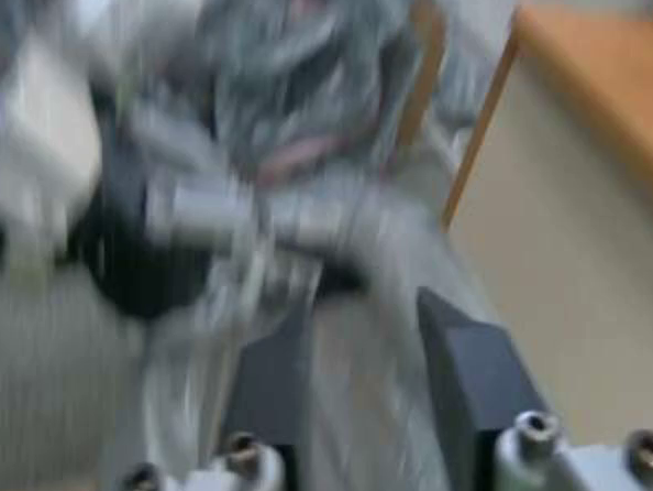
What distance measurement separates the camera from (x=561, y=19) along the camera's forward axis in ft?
1.381

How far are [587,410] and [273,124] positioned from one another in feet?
2.001

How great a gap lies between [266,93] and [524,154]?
0.542 meters

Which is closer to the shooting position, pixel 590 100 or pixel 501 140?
pixel 590 100

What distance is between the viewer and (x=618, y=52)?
1.360ft

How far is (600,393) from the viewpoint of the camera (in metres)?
0.382

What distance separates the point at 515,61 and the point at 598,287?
143 millimetres

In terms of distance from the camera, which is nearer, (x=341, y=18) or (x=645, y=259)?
(x=645, y=259)

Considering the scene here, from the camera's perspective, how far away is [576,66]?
37.3 centimetres

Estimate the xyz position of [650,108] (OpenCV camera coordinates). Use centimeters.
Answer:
(22.0, -7.0, 36.5)

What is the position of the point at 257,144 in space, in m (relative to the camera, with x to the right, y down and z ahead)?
(-0.111, -0.121, 0.875)

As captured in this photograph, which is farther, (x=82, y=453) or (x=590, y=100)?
(x=82, y=453)

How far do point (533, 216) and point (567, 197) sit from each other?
0.114 ft

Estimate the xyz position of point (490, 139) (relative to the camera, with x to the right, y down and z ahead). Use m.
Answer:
(0.138, -0.066, 0.452)

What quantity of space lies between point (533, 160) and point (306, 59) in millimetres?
523

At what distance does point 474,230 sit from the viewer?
19.07 inches

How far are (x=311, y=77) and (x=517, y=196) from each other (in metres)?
0.527

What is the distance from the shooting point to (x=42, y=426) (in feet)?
1.861

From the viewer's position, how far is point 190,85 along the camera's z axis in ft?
2.769

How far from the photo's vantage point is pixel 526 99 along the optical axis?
41.4 cm

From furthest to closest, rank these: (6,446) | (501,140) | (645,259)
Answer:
1. (6,446)
2. (501,140)
3. (645,259)

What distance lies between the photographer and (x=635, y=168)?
330 mm

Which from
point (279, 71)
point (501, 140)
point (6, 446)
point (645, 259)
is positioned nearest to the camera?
point (645, 259)
